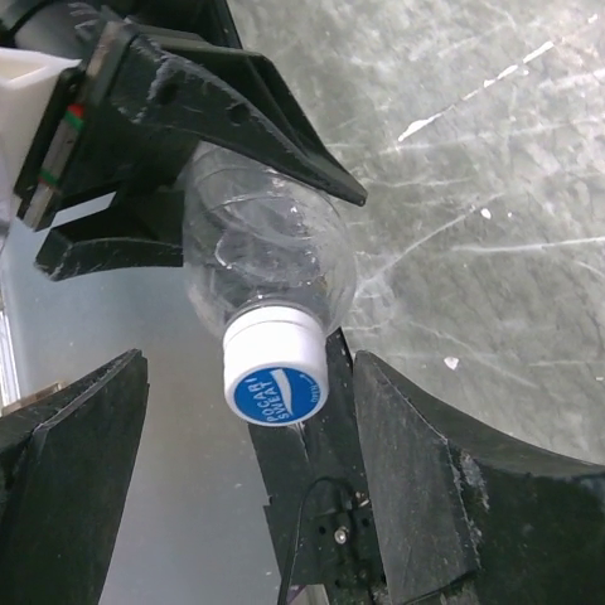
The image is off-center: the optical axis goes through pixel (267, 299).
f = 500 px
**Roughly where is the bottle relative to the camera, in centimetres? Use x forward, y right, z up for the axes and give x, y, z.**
(15.8, 0.1, 1.3)

